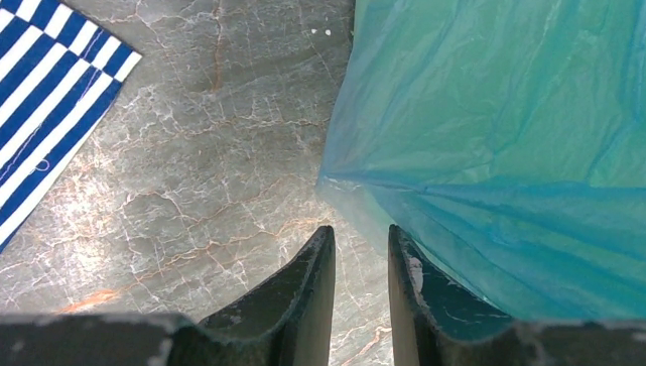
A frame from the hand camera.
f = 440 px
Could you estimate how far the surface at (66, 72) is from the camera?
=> 183 mm.
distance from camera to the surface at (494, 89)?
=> 225 mm.
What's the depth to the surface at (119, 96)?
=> 196 mm.
